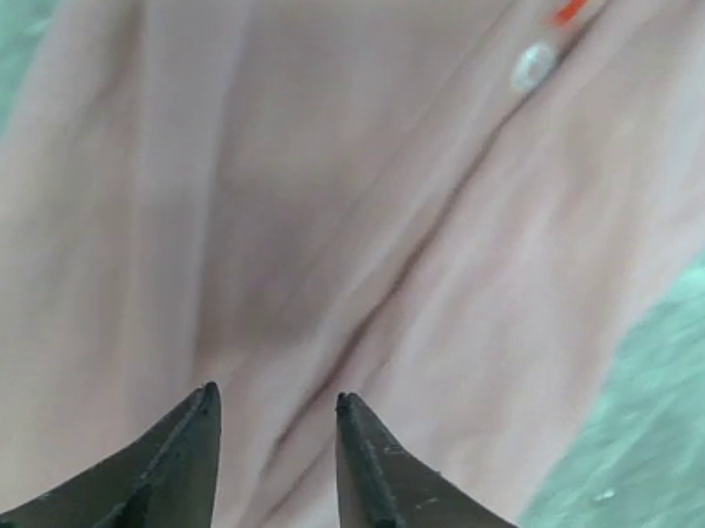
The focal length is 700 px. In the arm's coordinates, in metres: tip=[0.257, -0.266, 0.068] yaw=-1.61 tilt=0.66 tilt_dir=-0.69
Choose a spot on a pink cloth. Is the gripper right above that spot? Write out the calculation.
Pink cloth: at (284, 178)
Going straight down, the gripper lands at: (199, 319)
Error right in the image ≈ 0.025 m
Error up in the image ≈ 0.038 m
Image right, in the arm's axes = (cos(yaw), sin(yaw)) = (cos(-1.61), sin(-1.61)) = (-0.039, -0.999)
Image up, in the arm's axes = (-sin(yaw), cos(yaw)) = (0.999, -0.039)
Move = error right × image right + error up × image up = 0.025 × (-0.039, -0.999) + 0.038 × (0.999, -0.039) = (0.037, -0.026) m
Goal = tip + move = (0.257, -0.266) + (0.037, -0.026) = (0.294, -0.292) m
Length of the move = √(0.037² + (-0.026)²) = 0.045 m
Lined up (within 0.02 m)? 0.045 ≥ 0.02, so no
